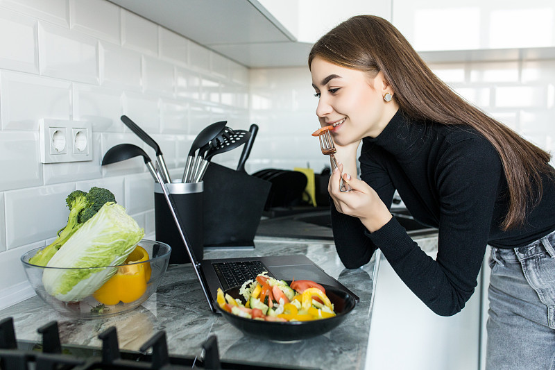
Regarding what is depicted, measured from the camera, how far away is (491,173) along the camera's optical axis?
0.89 metres

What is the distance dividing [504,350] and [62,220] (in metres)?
1.10

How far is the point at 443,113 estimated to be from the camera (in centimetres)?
97

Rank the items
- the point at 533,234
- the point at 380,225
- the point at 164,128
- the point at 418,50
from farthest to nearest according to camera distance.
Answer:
the point at 418,50, the point at 164,128, the point at 533,234, the point at 380,225

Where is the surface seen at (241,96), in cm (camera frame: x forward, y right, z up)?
(216, -17, 40)

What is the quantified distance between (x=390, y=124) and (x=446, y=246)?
0.99ft

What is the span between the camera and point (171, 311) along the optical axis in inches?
33.0

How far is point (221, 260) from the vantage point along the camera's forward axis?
1.13 meters

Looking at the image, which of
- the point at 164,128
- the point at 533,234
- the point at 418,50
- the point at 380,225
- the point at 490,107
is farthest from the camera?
the point at 490,107

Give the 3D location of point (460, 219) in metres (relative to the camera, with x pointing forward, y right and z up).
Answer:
(0.88, 0.34, -0.06)

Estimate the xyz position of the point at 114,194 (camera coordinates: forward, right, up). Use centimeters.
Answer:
(119, -41, -2)

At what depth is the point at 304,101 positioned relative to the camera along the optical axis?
2.21 meters

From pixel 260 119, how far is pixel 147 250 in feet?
4.58

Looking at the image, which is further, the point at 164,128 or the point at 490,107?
the point at 490,107

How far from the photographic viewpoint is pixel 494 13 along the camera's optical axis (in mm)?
1668

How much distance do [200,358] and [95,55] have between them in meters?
0.76

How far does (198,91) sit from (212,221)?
574 mm

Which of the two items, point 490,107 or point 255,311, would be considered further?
point 490,107

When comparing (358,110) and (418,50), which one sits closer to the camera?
(358,110)

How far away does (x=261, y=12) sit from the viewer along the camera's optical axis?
1.28m

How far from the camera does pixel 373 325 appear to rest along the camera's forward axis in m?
1.18

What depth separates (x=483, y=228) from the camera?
882 millimetres

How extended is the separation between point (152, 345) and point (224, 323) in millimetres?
250
